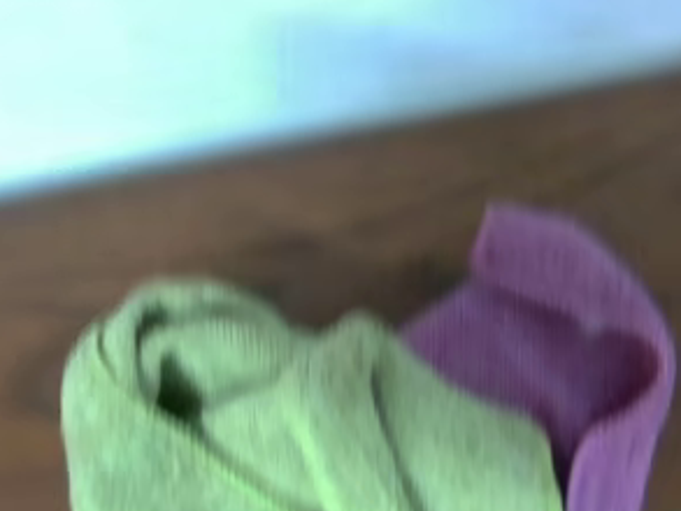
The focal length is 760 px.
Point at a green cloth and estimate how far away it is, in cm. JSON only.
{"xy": [314, 500], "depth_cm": 21.0}
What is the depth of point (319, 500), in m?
0.209
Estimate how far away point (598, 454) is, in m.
0.231
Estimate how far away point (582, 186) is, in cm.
29.8
